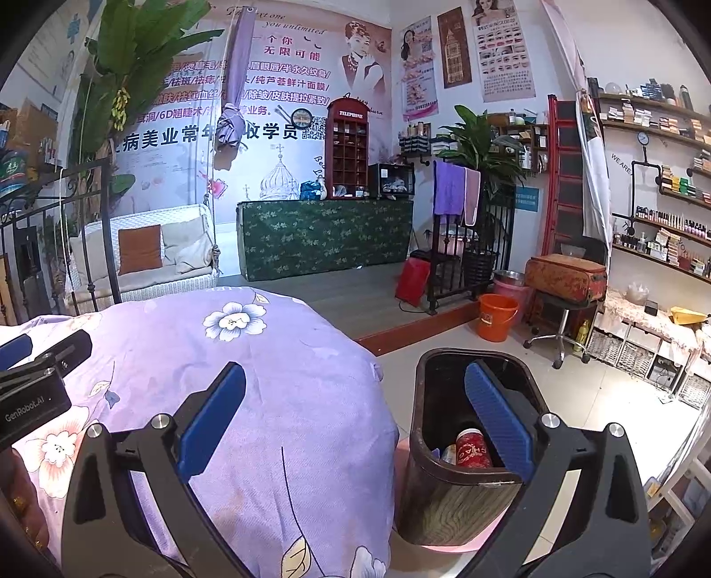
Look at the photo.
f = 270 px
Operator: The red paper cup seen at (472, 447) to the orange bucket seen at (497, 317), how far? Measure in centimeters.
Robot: ~134 cm
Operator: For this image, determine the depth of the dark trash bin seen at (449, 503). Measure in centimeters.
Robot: ~25 cm
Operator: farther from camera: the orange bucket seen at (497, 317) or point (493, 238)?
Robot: Point (493, 238)
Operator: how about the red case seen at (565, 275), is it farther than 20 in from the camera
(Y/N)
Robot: Y
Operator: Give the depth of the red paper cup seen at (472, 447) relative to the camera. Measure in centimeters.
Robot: ~44 cm
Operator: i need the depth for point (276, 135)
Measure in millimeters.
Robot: ~2485 mm
